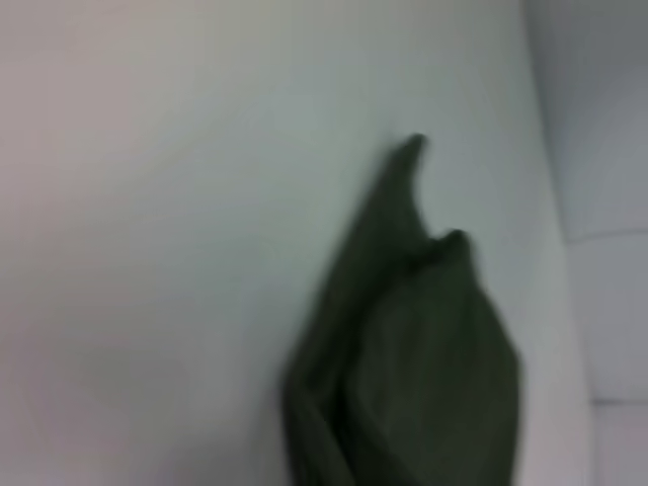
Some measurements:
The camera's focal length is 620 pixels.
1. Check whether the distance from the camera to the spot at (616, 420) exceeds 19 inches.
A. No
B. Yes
B
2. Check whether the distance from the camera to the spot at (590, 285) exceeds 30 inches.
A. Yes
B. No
A
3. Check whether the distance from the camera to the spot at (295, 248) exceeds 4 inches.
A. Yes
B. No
A
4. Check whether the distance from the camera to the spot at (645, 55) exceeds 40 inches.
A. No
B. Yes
A
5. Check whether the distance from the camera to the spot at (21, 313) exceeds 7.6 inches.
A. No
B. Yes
A
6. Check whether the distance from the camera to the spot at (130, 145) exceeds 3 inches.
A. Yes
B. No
A
